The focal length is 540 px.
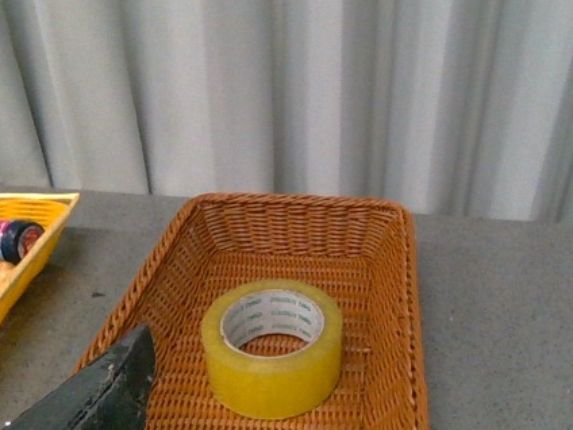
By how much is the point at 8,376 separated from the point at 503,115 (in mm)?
598

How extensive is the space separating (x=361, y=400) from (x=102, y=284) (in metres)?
0.314

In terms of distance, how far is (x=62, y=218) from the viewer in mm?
592

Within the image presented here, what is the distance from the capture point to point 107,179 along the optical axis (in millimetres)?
766

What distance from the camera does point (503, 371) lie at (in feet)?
1.510

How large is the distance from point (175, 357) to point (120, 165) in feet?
1.176

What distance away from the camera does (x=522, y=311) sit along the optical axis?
52.8 centimetres

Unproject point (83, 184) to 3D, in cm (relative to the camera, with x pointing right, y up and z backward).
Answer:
(-28.6, 4.3, -77.8)

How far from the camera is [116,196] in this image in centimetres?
76.8

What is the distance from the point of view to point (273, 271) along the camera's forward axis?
578 millimetres

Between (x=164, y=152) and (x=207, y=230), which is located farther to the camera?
(x=164, y=152)

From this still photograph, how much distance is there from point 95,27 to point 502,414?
0.588 metres

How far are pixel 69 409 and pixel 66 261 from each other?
1.957 feet

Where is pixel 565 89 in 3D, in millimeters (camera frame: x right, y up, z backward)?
(319, 143, -594)

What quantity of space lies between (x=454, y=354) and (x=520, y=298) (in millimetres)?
122

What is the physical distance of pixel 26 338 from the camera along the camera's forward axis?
52.0cm

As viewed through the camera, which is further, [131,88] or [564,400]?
[131,88]

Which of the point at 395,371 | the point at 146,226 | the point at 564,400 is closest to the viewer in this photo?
the point at 395,371

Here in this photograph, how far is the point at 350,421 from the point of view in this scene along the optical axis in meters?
0.408

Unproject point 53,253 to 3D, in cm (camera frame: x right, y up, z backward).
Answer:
(-27.2, -4.5, -64.5)

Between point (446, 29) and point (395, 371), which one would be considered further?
point (446, 29)

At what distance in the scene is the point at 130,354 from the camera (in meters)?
0.089

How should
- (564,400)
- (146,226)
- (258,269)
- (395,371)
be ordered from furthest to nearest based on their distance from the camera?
(146,226) → (258,269) → (564,400) → (395,371)
